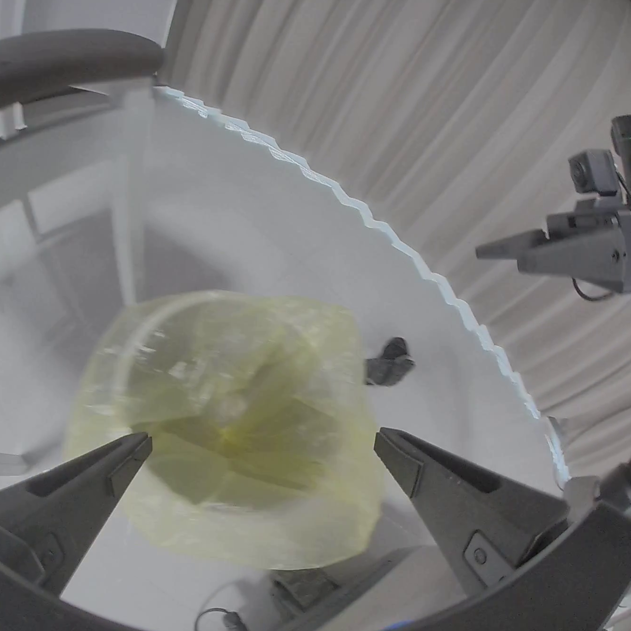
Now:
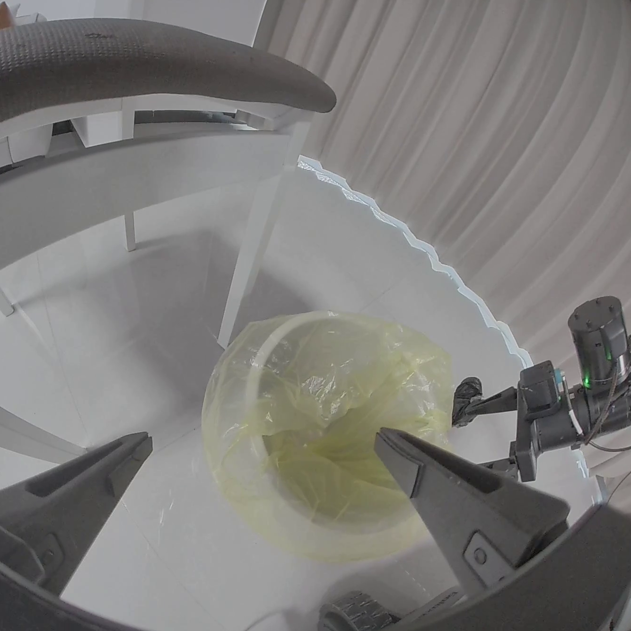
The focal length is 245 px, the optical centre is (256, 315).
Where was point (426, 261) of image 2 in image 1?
[358, 218]
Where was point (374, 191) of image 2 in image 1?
[303, 149]
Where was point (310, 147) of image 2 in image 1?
[235, 108]
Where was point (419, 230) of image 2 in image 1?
[350, 187]
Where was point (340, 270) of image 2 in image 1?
[262, 235]
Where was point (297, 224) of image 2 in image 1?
[217, 191]
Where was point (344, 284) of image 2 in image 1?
[266, 250]
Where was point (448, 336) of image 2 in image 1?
[380, 292]
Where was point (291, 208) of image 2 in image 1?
[211, 174]
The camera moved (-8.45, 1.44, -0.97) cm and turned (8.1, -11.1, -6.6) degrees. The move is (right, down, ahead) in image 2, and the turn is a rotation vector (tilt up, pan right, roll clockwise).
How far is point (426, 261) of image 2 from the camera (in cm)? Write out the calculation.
In image 1: (358, 218)
Lens distortion: too large to triangulate
Depth ≈ 105.4 cm
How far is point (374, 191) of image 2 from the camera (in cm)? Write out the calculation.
In image 1: (303, 149)
Lens distortion: too large to triangulate
Depth ≈ 121.4 cm
